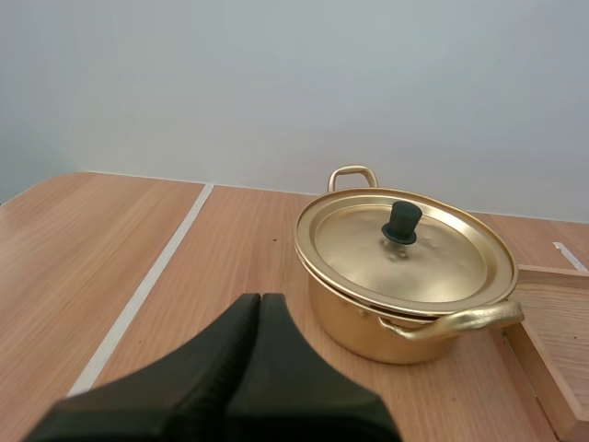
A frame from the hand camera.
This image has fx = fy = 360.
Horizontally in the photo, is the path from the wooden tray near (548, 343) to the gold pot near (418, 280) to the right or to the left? left
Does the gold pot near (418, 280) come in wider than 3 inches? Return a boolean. True
